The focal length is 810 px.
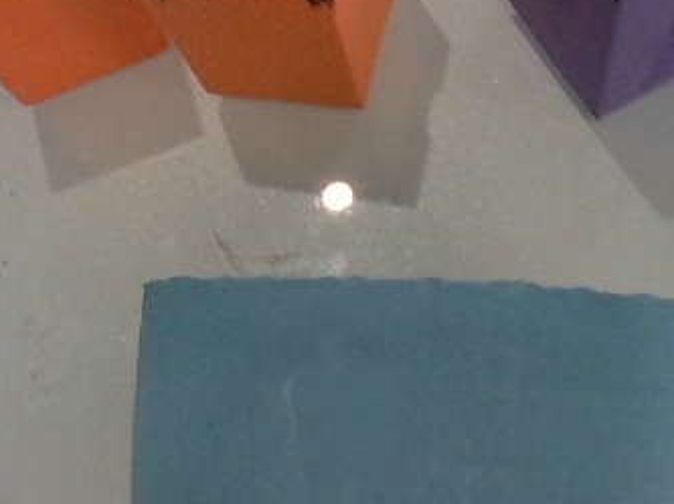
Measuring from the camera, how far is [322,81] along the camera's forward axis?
0.902 ft

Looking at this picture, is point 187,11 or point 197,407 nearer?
point 197,407

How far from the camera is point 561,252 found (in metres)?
0.255

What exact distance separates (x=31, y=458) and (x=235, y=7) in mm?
159

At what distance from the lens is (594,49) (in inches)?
9.48

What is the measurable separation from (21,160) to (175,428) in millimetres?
273

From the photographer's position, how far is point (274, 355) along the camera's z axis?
63 millimetres

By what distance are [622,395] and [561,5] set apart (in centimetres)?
21.1

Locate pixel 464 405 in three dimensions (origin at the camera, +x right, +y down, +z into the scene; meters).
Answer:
(0.010, 0.012, 0.060)

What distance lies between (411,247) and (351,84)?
0.058 meters

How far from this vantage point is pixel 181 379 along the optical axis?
2.54 inches

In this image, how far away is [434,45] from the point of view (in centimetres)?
29.2

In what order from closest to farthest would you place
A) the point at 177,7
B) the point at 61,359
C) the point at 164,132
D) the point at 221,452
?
the point at 221,452
the point at 177,7
the point at 61,359
the point at 164,132

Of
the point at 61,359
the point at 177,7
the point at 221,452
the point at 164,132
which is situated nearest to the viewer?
the point at 221,452

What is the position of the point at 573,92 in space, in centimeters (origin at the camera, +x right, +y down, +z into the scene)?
(8.0, -5.3, 27.4)

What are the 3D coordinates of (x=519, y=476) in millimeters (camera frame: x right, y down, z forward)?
(14, 17, 59)

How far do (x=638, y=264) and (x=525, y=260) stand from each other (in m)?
0.035

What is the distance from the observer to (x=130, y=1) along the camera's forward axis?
0.287 meters

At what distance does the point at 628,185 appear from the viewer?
0.848ft

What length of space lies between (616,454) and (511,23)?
25.3cm

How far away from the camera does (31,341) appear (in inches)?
11.07

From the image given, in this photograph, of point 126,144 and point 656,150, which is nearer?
point 656,150

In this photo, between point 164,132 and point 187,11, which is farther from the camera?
point 164,132
